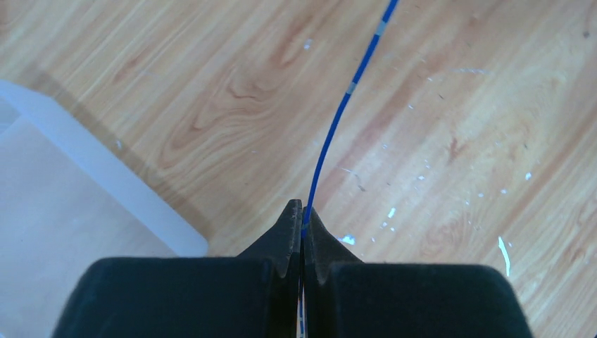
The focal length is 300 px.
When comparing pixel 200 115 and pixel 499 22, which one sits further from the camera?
pixel 499 22

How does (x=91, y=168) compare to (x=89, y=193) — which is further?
(x=89, y=193)

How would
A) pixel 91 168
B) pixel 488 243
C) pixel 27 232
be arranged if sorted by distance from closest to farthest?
1. pixel 91 168
2. pixel 27 232
3. pixel 488 243

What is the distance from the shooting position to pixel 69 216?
0.224m

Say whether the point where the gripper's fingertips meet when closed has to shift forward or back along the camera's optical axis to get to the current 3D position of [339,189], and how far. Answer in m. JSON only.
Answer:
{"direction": "forward", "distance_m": 0.096}

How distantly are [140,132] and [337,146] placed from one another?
15.3 centimetres

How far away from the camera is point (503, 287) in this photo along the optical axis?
33mm

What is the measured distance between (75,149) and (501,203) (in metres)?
0.319

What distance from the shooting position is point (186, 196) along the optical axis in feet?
0.767

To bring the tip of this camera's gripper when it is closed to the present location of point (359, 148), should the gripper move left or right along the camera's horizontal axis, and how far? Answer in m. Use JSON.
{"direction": "right", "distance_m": 0.046}

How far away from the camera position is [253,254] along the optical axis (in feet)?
0.271

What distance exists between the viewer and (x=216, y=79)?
0.237m

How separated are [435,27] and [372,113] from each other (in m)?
0.093

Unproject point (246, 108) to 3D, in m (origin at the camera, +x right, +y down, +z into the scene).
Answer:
(-0.045, -0.050, 0.239)

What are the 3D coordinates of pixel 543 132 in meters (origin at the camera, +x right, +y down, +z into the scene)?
(0.209, -0.035, 0.262)

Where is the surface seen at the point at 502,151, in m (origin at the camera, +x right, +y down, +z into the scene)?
(0.170, -0.018, 0.258)

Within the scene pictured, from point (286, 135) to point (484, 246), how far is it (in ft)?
0.628

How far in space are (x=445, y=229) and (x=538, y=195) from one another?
90mm

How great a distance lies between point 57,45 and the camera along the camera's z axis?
226mm

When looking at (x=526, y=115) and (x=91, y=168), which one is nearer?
(x=91, y=168)

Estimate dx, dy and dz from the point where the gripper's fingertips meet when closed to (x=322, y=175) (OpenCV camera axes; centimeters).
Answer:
(1.6, -1.6, 9.5)

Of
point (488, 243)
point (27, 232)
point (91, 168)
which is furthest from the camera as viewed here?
point (488, 243)

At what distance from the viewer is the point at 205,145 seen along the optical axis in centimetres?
23.6

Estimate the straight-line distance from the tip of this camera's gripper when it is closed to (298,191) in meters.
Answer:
0.093

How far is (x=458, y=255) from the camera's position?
254 mm

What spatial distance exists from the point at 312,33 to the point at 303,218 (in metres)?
0.180

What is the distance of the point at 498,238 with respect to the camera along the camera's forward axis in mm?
257
